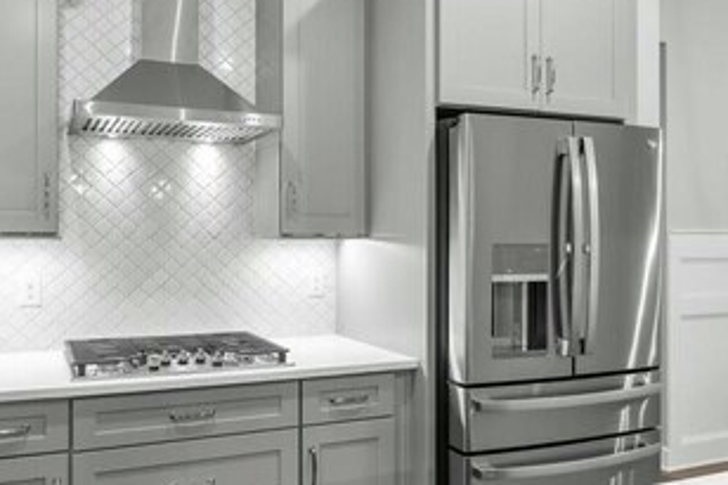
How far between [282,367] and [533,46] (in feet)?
5.18

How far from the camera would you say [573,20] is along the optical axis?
112 inches

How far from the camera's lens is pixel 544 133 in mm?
2601

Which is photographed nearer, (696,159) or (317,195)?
(317,195)

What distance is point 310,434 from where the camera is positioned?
2390 mm

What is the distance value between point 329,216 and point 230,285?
21.6 inches

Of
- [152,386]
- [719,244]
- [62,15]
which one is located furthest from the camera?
[719,244]

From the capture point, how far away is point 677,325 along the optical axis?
416 cm

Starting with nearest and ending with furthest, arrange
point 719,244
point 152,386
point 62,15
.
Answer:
point 152,386 → point 62,15 → point 719,244

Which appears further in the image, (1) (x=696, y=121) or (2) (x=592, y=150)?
(1) (x=696, y=121)

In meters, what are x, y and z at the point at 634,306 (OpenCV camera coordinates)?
(1.01, 0.25, 2.78)

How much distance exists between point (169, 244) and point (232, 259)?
0.98ft

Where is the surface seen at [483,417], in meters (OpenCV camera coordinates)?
(0.40, 0.62, 2.49)

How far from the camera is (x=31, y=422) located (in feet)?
6.26

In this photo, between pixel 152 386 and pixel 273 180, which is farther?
pixel 273 180

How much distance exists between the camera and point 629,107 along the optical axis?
300 centimetres

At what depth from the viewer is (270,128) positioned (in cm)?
253

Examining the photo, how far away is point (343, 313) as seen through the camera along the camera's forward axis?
3156 mm

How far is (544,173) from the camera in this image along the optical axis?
102 inches

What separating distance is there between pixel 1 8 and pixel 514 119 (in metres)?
1.84

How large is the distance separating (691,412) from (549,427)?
2021 millimetres

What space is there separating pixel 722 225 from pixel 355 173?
269cm

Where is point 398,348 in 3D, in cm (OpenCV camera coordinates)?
(11, 42, 270)
